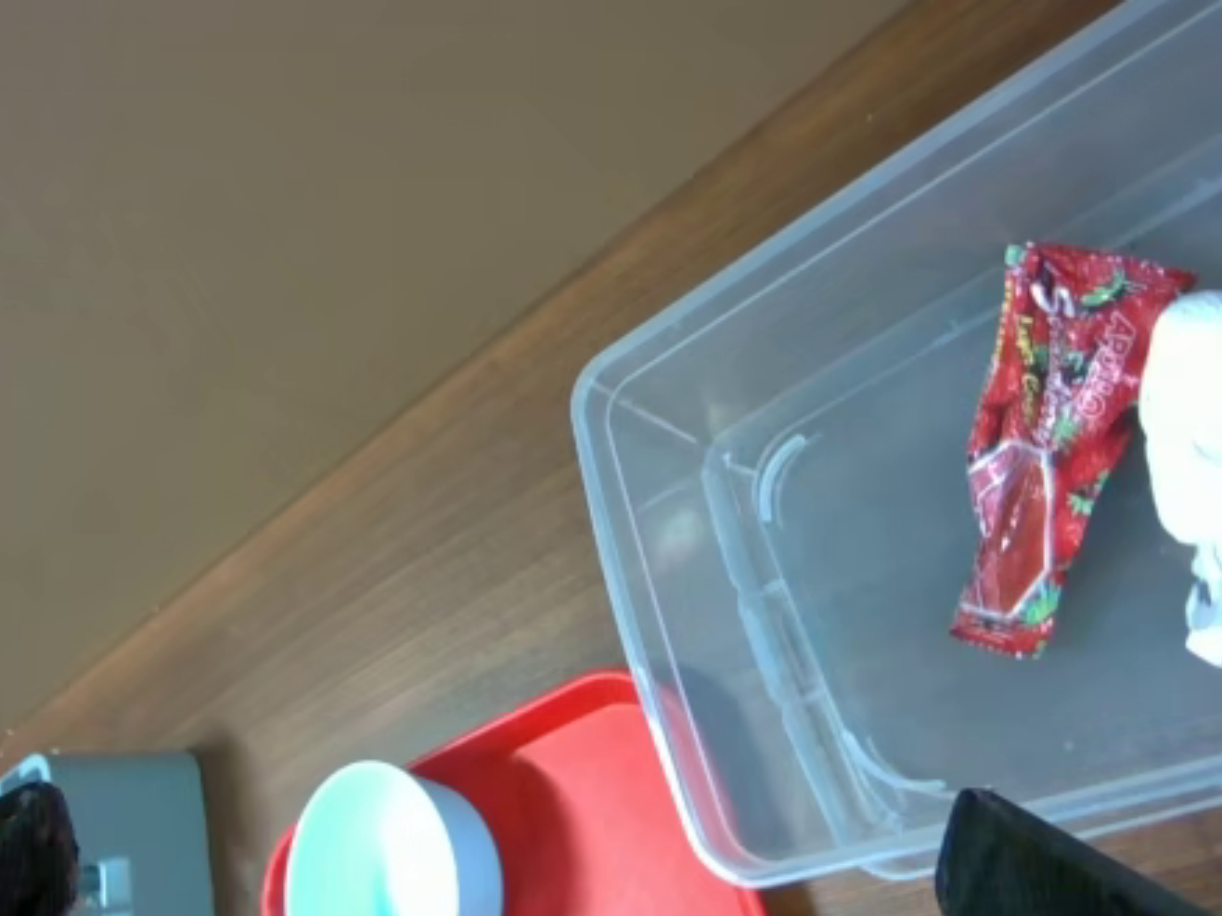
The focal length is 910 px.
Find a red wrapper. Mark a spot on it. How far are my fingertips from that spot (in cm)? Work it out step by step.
Where the fingertips would meet: pixel (504, 830), depth ≈ 9.5 cm
Red wrapper: pixel (1086, 296), depth ≈ 29.5 cm
Ahead = object depth − fingertip depth = 29.5 − 9.5 = 20.0 cm
Right of the fingertips ≈ 19.1 cm
Down from the fingertips ≈ -10.1 cm
Straight-line distance = √(ahead² + right² + down²) = √(20.0² + 19.1² + (-10.1)²) = 29.4 cm
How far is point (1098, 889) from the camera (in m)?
0.071
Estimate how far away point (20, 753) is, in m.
0.811
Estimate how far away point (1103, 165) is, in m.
0.299
